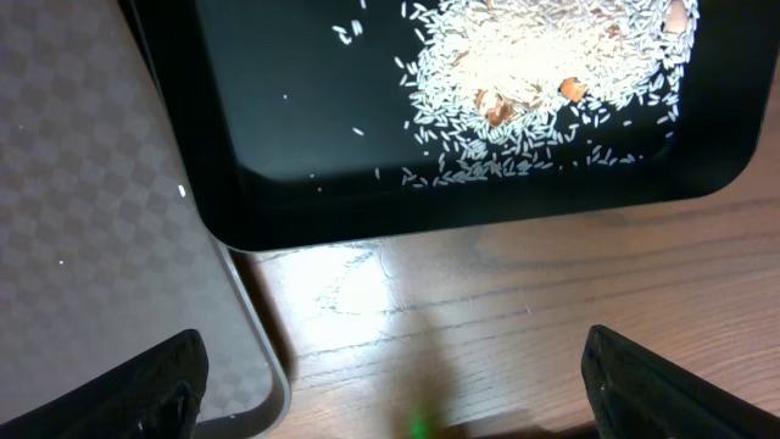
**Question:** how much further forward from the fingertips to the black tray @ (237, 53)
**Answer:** approx. 0.145 m

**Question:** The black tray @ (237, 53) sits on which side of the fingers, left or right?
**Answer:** left

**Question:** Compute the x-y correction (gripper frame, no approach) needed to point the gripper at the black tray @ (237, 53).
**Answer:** left by 0.077 m and up by 0.064 m

